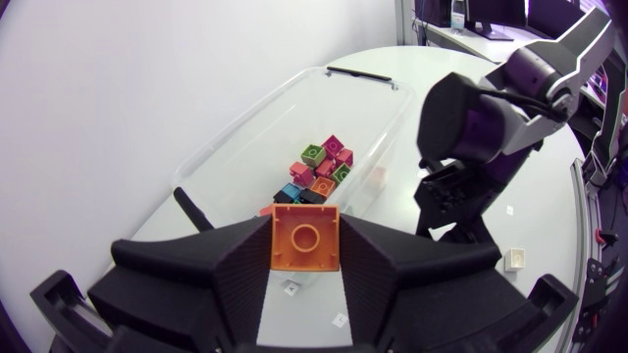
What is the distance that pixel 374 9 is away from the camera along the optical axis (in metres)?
0.950

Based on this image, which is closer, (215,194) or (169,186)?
(215,194)

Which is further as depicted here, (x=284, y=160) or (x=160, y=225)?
(x=160, y=225)

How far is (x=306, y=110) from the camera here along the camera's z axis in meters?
0.370

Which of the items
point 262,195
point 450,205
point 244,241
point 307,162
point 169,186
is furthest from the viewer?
point 169,186

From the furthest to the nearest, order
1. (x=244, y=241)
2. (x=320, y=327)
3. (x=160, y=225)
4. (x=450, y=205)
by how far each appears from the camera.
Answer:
(x=160, y=225) → (x=320, y=327) → (x=450, y=205) → (x=244, y=241)

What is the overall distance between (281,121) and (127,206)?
1.360 feet

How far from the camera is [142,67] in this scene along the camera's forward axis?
333 millimetres

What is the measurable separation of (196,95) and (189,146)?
0.411 ft

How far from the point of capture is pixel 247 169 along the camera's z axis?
31.5cm

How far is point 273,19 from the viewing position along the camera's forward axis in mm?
544

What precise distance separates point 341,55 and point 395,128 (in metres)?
0.777

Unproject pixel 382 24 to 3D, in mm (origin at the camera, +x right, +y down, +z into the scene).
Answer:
(453, -797, 1071)

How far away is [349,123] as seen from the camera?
36.9 centimetres

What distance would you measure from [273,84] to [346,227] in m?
0.626

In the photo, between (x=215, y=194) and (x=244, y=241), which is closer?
(x=244, y=241)

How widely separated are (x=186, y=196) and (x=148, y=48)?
35.1 cm

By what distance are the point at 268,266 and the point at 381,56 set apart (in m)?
0.849

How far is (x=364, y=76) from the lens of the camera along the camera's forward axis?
288 millimetres

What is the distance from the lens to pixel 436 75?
594 millimetres

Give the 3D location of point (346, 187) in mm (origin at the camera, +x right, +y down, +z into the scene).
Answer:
(33, 22, 174)

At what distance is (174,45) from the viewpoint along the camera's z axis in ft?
1.209

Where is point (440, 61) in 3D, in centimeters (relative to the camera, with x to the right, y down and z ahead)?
(50.5, -36.8, 65.9)
